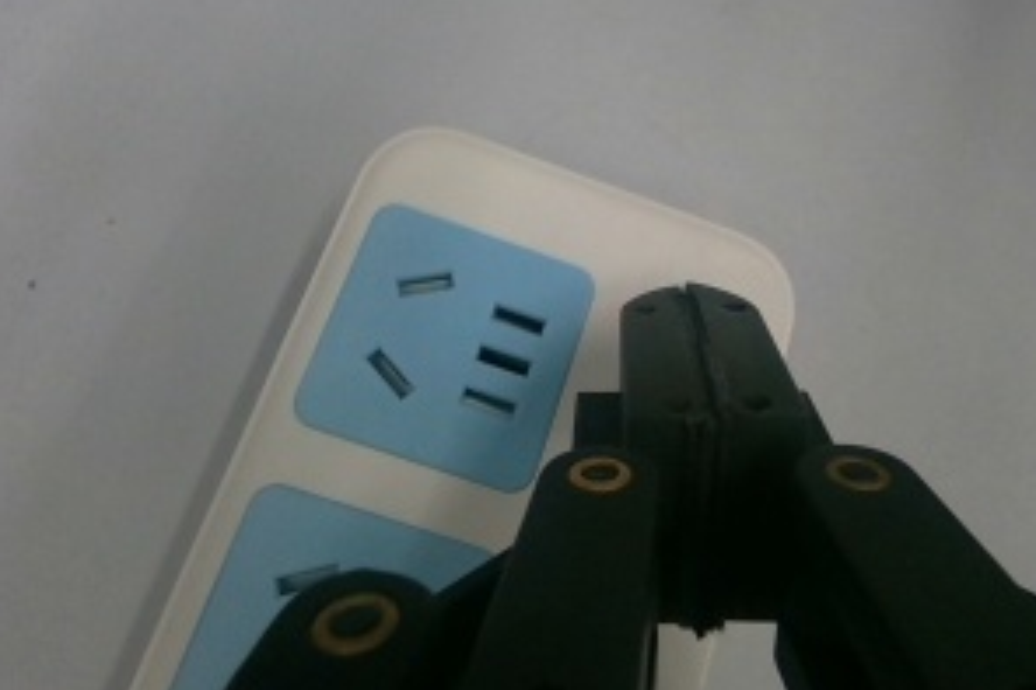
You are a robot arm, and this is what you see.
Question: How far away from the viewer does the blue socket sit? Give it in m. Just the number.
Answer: 0.109

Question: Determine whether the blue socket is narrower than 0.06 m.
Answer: yes

